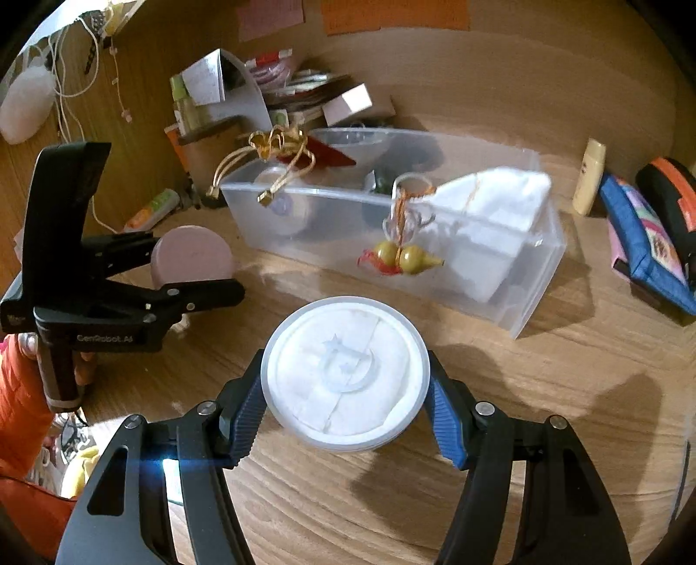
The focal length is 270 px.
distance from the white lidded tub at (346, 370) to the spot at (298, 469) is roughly 0.071 m
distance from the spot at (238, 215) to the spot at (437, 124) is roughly 0.288 m
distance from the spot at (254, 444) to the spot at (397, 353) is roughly 0.097 m
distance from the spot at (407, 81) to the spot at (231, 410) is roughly 0.400 m
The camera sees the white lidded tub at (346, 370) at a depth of 0.095 m.
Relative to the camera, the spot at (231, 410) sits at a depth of 0.074 m.
